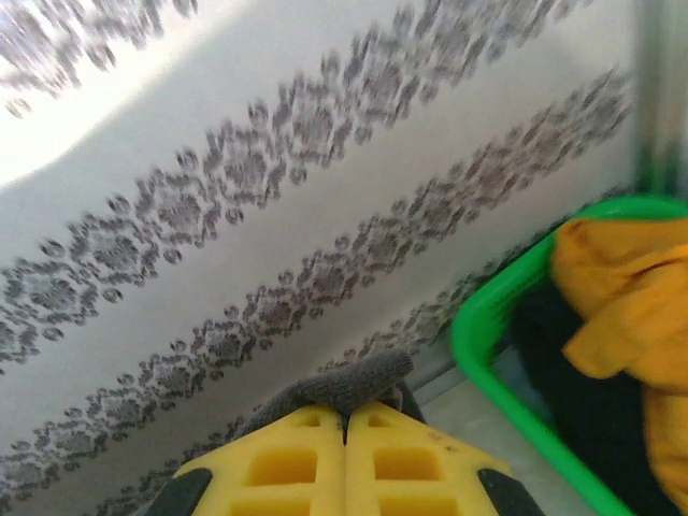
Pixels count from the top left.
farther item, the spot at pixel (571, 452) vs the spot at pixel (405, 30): The spot at pixel (571, 452)
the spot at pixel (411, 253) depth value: 41.0 centimetres
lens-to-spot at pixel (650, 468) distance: 30.7 centimetres
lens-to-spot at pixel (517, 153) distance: 38.3 centimetres
